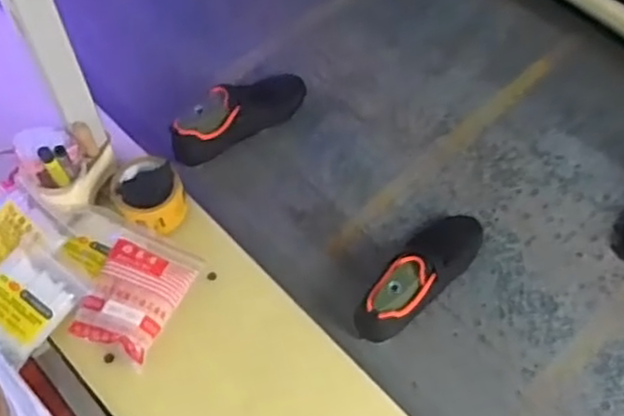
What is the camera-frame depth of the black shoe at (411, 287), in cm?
91.5
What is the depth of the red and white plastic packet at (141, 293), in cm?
85.0
